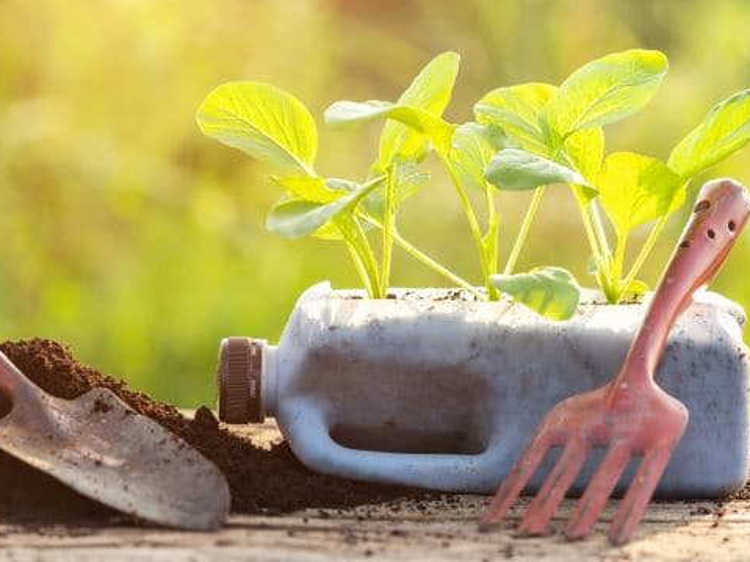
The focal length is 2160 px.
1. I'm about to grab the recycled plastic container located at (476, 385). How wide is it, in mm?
It measures about 86 mm.
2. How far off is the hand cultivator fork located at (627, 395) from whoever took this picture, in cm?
Depth: 95.1 cm.
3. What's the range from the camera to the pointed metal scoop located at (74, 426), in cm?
The pointed metal scoop located at (74, 426) sits about 98.5 cm away.
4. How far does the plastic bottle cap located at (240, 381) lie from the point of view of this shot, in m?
About 1.018 m.
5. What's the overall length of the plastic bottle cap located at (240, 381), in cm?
It measures roughly 4.1 cm.
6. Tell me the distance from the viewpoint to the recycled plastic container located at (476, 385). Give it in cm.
Estimated at 99.2 cm.
